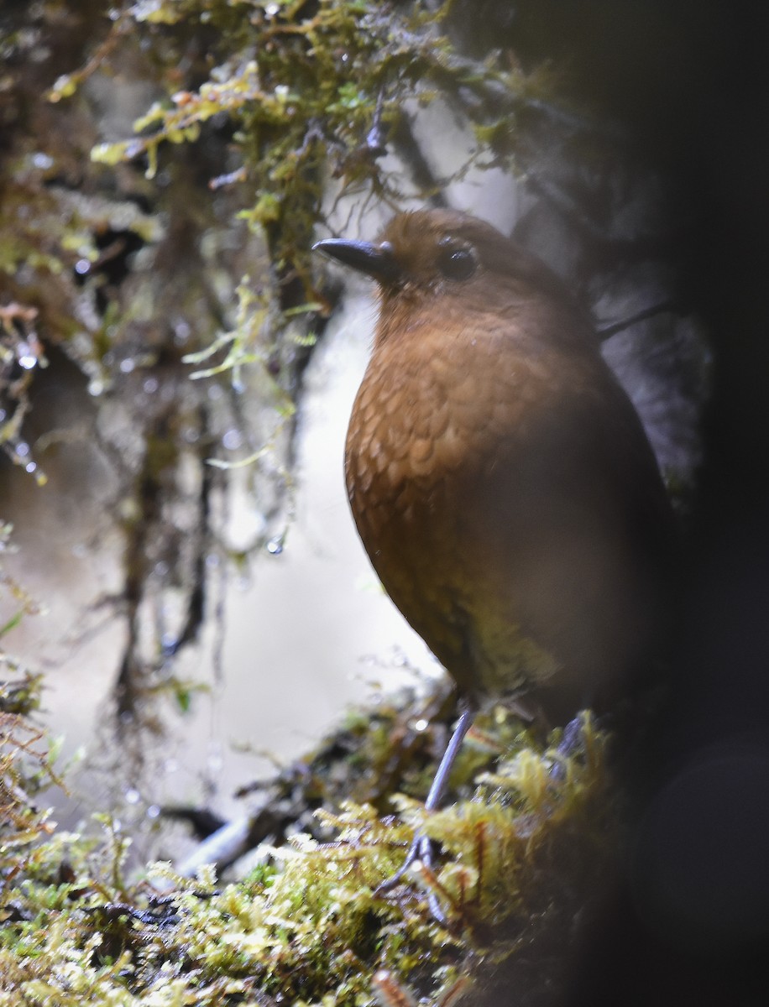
(1) Tell me the distance between the camera and the bird seen at (500, 475). (in centimetres)
Solution: Roughly 29.9 cm.
(2) The spot at pixel (258, 49) — depth, in centimetres?
Solution: Roughly 38.2 cm.
(3) How far away does the spot at pixel (413, 421) sit from the point where this was shot, in centimetres?
Solution: Roughly 30.8 cm.
(4) Depth to the spot at pixel (619, 73), please. (in centimetres)
Solution: Roughly 30.5 cm.
(5) Work out how far the spot at pixel (495, 297) is from the camera's viewpoint. (in centimetres)
Solution: Roughly 32.2 cm.
(6) need distance the bird seen at (500, 475) to the spot at pixel (258, 49)
(in centimetres)
Solution: Roughly 16.5 cm.
